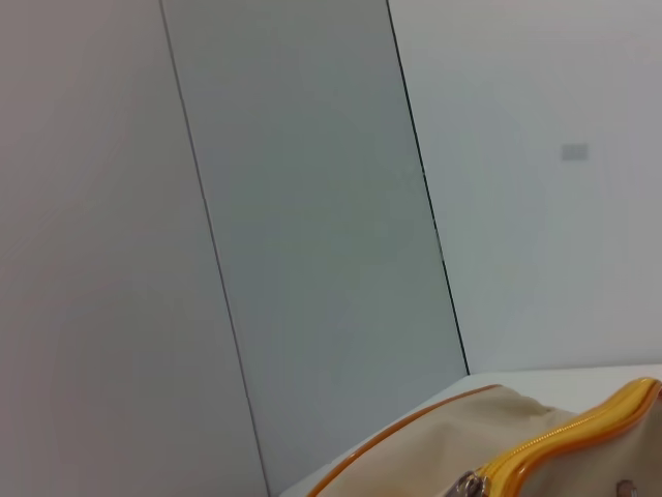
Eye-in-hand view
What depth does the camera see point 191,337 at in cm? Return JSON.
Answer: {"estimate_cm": 54.3}
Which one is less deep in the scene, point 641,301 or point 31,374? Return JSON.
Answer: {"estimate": "point 31,374"}
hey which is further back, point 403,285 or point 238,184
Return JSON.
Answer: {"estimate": "point 403,285"}
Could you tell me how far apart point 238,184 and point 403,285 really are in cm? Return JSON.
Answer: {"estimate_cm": 27.9}
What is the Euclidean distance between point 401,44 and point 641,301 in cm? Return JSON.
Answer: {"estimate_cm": 44.6}
